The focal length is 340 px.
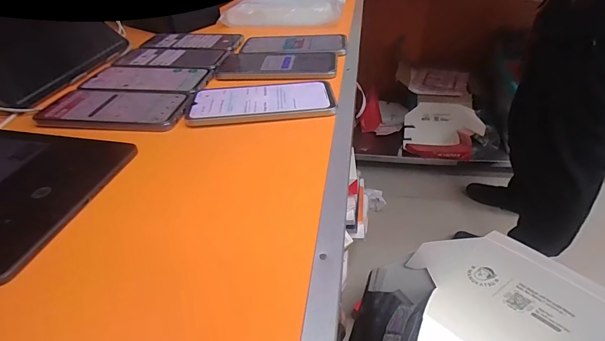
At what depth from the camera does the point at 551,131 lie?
832 mm

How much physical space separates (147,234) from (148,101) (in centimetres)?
19.9

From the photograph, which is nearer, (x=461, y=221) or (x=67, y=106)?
(x=67, y=106)

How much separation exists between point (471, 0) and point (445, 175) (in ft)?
2.71

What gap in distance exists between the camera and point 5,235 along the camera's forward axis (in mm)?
255

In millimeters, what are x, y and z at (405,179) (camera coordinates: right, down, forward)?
(481, 43, 1601)

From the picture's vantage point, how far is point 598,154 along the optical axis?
0.82 m

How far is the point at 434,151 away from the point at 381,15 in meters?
0.83

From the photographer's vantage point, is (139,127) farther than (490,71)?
No

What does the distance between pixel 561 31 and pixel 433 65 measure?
3.955 ft

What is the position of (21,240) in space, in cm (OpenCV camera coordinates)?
(-21.1, 5.2, 25.7)

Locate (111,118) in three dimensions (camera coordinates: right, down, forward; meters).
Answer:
(-0.215, -0.058, 0.386)

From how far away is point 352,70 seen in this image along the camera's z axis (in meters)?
0.48

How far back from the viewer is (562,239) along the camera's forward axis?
1040 mm

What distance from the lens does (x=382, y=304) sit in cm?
59.1

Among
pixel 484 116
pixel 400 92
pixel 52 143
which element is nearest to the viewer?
pixel 52 143

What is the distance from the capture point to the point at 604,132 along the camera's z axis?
0.78m

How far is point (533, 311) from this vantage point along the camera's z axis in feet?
1.44

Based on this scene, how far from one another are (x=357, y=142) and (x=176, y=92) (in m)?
1.41

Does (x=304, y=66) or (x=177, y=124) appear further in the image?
(x=304, y=66)

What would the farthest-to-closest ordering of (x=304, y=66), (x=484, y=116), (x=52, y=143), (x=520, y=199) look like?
(x=484, y=116), (x=520, y=199), (x=304, y=66), (x=52, y=143)

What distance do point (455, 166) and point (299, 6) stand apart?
1.20 meters

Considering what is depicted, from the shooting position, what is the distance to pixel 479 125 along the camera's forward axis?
149.5cm
